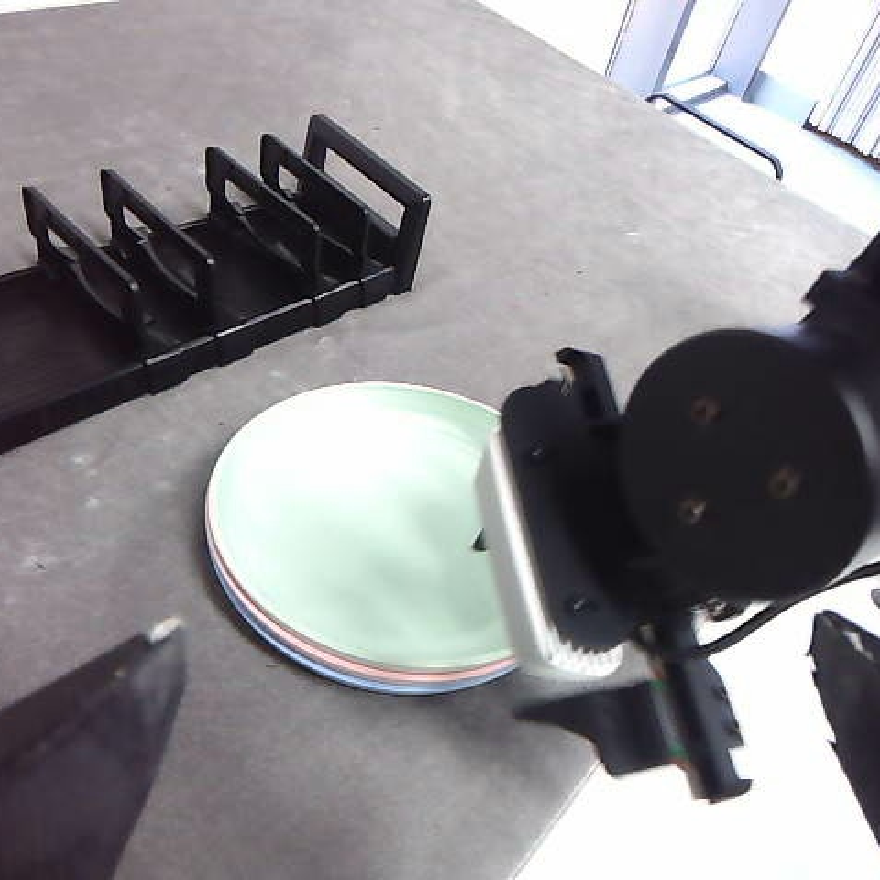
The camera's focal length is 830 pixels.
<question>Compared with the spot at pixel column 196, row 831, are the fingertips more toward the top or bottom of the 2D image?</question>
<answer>Top.</answer>
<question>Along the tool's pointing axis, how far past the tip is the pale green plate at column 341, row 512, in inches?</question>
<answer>12.4 inches.</answer>
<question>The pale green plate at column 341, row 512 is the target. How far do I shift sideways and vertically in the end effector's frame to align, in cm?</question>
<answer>Left: 8.9 centimeters, down: 12.8 centimeters.</answer>
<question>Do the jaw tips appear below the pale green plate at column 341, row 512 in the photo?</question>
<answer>Yes.</answer>
